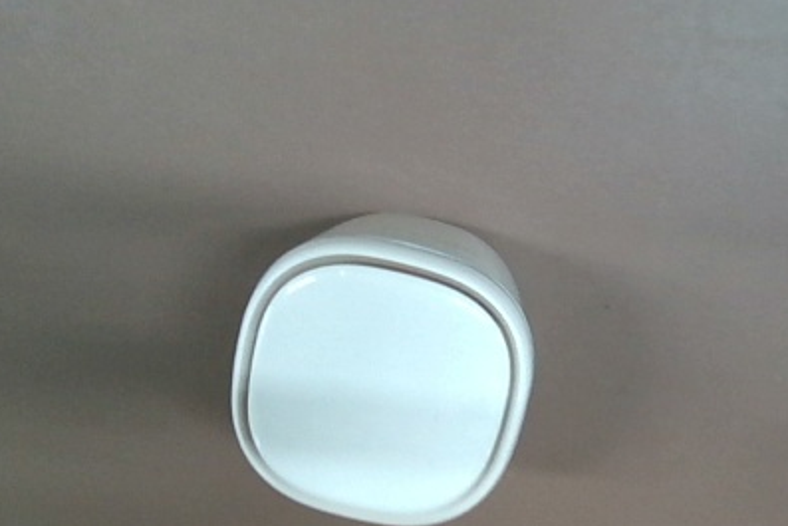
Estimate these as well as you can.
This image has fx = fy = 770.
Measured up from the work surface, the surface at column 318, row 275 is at 135 millimetres.
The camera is 448 millimetres above the work surface.
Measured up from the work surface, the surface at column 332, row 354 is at 138 millimetres.
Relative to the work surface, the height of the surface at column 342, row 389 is 138 millimetres.
